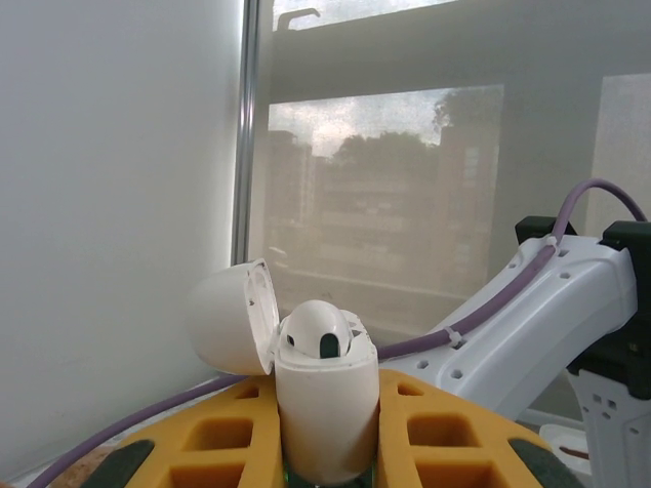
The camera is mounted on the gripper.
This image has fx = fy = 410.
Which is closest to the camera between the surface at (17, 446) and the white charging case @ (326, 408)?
It looks like the white charging case @ (326, 408) is nearer.

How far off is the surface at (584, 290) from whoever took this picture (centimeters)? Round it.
Looks like 23 centimeters.

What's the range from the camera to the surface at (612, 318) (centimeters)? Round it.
Close to 24 centimeters.

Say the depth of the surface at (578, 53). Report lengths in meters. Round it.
Roughly 0.71 meters.

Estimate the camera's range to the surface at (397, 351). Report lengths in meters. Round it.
It's about 0.23 meters away.

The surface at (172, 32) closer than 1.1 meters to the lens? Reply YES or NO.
YES

